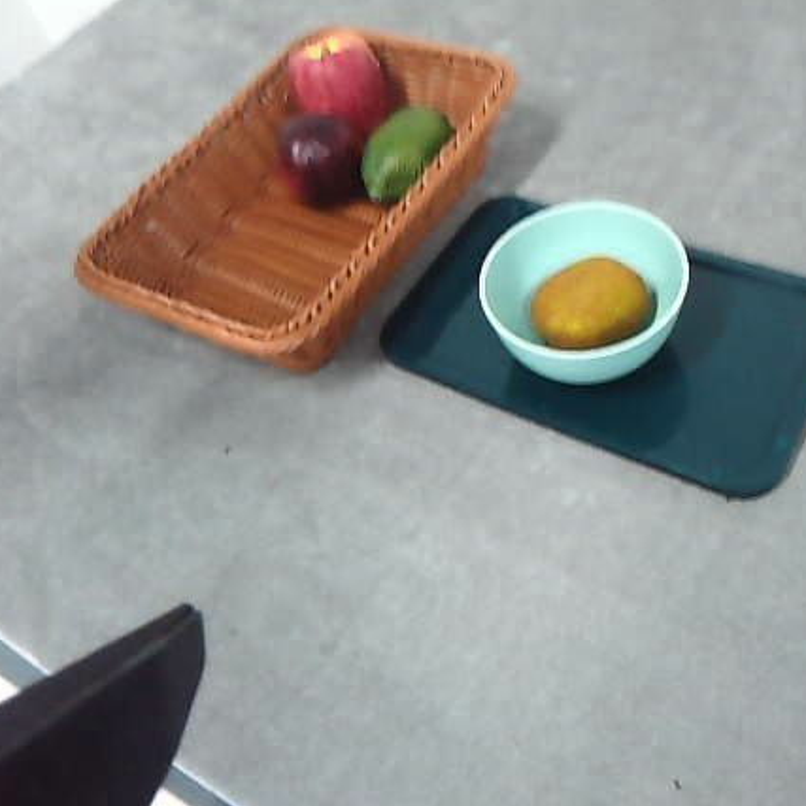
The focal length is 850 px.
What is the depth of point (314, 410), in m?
0.53
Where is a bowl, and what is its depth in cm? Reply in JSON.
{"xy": [518, 316], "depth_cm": 51.2}
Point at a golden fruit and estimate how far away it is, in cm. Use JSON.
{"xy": [593, 299], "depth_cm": 48.8}
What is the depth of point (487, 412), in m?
0.51
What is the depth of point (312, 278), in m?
0.58
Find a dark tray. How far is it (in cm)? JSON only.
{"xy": [755, 382], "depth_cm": 49.5}
